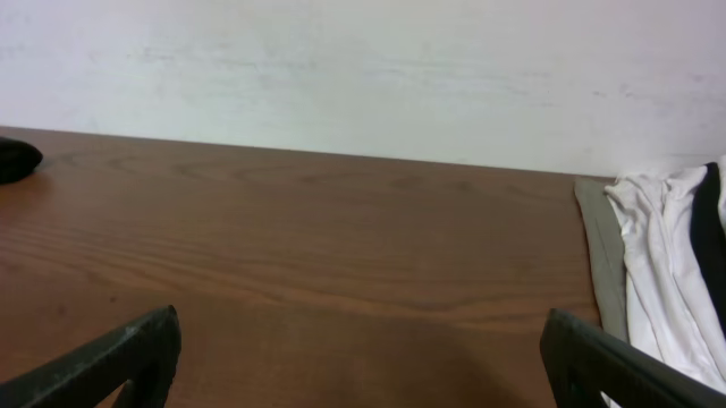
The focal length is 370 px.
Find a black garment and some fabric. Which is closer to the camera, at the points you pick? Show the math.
Black garment: pixel (707, 230), depth ≈ 41.3 cm
Fabric: pixel (598, 214), depth ≈ 46.9 cm
Depths: 41.3 < 46.9
Closer to the camera: black garment
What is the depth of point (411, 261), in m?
0.39
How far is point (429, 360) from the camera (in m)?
0.28
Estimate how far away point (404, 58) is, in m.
0.54
